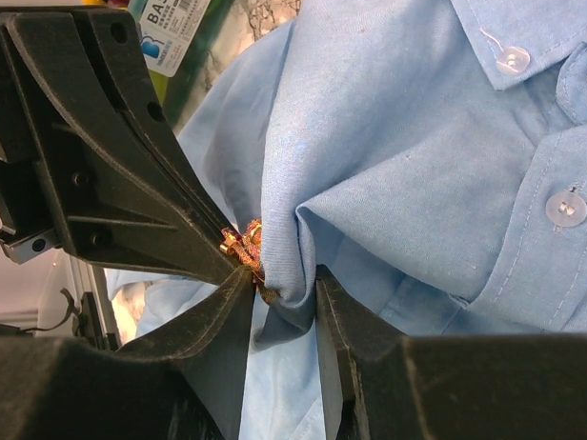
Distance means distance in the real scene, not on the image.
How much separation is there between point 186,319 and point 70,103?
91mm

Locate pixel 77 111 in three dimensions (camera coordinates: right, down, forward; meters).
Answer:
(-0.075, -0.038, 0.130)

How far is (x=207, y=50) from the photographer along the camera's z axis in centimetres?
36.2

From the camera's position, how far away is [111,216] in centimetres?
15.8

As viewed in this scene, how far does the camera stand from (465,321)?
0.537 feet

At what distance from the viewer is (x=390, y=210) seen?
0.129 m

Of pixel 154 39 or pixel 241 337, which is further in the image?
pixel 154 39

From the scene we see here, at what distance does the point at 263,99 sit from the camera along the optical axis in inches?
8.84

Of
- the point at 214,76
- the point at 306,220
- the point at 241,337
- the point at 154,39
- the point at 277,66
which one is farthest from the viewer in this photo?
the point at 214,76

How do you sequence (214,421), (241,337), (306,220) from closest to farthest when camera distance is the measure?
(214,421)
(241,337)
(306,220)

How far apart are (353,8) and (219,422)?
0.522 feet

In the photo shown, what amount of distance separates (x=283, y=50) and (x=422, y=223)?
148 mm

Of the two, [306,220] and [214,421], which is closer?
[214,421]

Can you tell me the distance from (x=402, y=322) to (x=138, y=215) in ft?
0.431

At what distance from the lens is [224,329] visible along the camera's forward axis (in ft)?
0.294

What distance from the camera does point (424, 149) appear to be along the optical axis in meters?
0.138

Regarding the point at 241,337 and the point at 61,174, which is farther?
the point at 61,174

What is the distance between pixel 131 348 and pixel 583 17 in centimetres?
17.3

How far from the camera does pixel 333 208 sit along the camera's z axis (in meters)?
0.130

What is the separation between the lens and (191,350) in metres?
0.068

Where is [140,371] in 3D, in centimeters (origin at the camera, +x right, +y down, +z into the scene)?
(-1.8, 1.8, 4.4)

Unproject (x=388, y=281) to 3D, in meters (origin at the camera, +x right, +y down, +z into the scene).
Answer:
(0.048, 0.031, 0.186)
